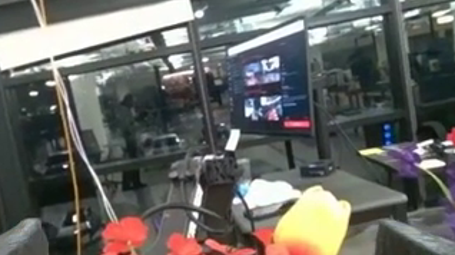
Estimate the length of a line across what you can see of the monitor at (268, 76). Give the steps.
True span ~ 30.1 cm
Edge pixels: (266, 34), (273, 134)
Span in pixels = sqrt((273 - 266)**2 + (134 - 34)**2) = 100 px
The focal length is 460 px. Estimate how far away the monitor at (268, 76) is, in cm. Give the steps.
Depth = focal length * true span / span in pixels = 460 * 30.1 / 100 = 138.5 cm
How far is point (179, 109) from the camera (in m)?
3.615
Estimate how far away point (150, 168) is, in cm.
357.3
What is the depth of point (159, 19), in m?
3.498
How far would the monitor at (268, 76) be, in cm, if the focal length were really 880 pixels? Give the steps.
Depth = focal length * true span / span in pixels = 880 * 30.1 / 100 = 264.9 cm
